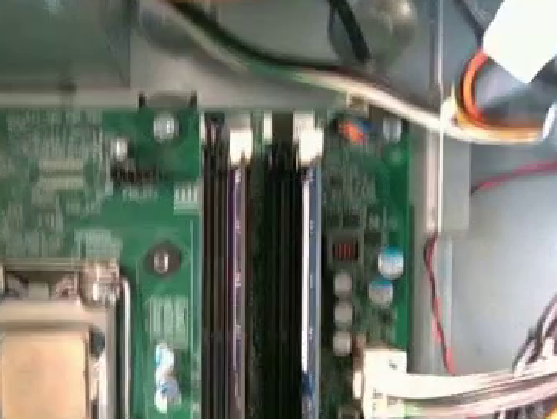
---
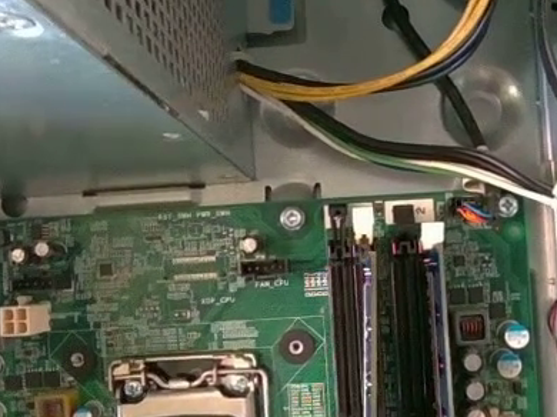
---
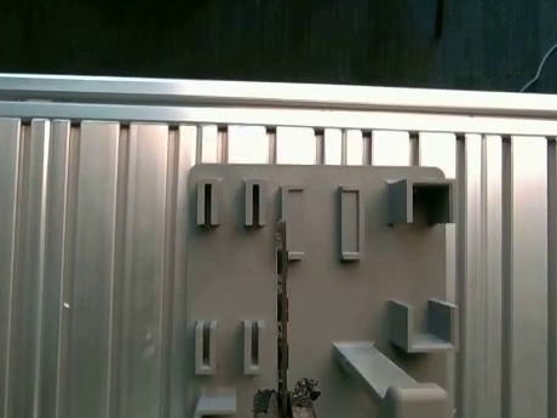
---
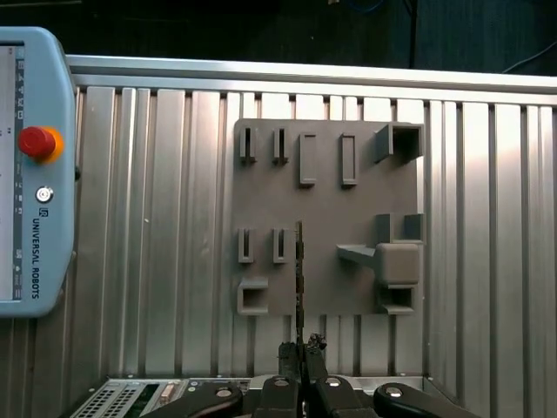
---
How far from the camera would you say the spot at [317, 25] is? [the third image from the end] 21.1 cm
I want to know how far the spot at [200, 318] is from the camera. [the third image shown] 37.1 cm
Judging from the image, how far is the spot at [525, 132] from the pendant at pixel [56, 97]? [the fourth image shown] 52.1 cm
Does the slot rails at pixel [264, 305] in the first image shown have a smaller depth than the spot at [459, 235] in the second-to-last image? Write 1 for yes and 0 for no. 1
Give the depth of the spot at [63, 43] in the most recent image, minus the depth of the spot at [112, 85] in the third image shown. 77.0 cm
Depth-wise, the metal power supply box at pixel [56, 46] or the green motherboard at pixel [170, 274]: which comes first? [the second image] The metal power supply box
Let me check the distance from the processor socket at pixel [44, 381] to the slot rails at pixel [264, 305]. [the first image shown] 7.5 cm
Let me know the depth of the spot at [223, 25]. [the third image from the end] 17.0 cm
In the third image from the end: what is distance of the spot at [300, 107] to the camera 18.6 cm
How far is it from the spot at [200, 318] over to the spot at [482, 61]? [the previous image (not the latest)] 114.7 cm
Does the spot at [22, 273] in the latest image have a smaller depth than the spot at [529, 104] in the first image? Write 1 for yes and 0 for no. 0
